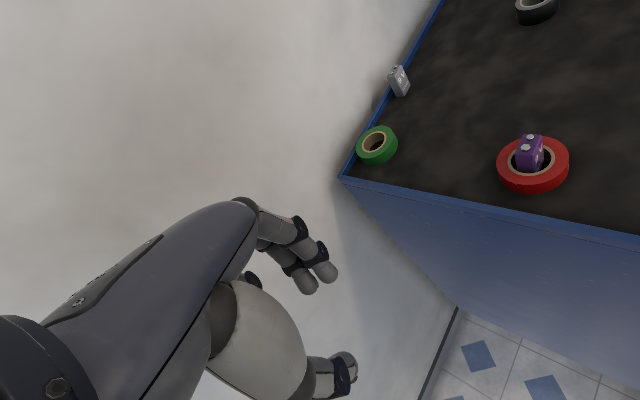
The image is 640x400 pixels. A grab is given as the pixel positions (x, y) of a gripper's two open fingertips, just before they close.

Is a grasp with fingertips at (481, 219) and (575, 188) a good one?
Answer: No

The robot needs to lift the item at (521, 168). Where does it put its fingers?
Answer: [[485, 168], [583, 154]]

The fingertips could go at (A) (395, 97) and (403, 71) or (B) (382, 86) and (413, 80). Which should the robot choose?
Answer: A

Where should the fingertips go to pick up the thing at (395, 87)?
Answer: [[391, 100], [411, 66]]

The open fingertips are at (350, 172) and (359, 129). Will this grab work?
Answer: No

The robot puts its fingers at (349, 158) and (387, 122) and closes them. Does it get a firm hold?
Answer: No

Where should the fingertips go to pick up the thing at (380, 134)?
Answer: [[362, 167], [394, 129]]

